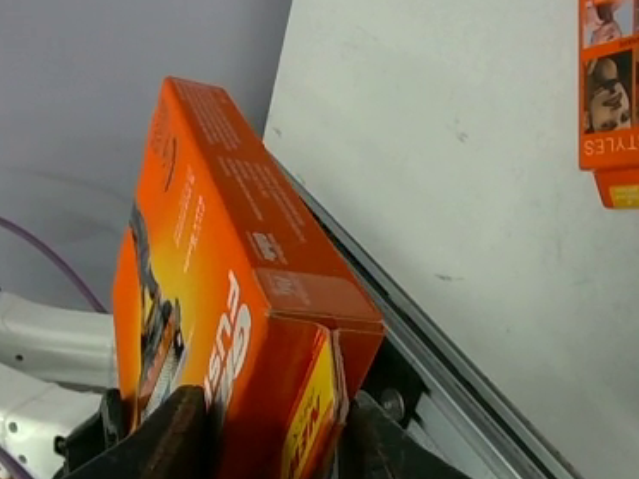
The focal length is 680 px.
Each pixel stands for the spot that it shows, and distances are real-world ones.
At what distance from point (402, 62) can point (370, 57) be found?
46 millimetres

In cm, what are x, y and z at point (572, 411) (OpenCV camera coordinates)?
(16.1, 11.0, 43.3)

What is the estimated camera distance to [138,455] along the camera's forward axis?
11.2 centimetres

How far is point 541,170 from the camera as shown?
446mm

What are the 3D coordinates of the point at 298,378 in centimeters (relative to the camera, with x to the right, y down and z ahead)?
(-0.4, 2.9, 13.8)

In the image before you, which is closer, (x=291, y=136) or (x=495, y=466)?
(x=495, y=466)

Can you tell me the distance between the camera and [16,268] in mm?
743

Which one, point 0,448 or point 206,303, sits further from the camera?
point 0,448

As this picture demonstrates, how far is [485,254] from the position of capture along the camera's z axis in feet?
1.610

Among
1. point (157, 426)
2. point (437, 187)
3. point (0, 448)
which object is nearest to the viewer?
point (157, 426)

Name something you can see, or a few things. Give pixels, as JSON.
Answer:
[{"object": "pack", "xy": [229, 282]}]

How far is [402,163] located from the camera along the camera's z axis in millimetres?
562

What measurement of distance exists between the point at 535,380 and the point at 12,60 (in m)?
0.538

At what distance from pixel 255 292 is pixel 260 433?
3.1cm

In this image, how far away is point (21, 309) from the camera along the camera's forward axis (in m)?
0.532

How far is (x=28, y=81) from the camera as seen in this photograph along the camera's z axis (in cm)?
65.1

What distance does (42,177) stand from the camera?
70.9cm

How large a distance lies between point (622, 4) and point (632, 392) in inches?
8.40
